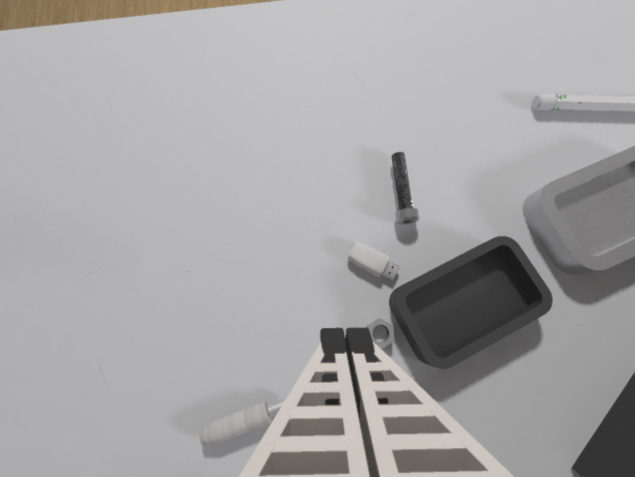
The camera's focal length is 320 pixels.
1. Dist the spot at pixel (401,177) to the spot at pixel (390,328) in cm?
8.2 cm
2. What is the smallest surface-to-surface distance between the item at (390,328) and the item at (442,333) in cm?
0.4 cm
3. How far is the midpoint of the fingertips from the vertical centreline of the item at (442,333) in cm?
6.9 cm
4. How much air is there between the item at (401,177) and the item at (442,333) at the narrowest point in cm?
2.6 cm
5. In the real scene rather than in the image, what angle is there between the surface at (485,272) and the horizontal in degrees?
0 degrees
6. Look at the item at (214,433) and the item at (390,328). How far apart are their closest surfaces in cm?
4.8 cm
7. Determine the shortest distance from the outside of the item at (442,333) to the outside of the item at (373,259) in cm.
0.5 cm
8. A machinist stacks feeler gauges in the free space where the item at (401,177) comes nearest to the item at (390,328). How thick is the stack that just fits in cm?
5.2 cm
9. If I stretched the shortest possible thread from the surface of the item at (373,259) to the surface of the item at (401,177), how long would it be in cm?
1.9 cm
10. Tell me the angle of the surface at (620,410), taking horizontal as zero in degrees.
90 degrees
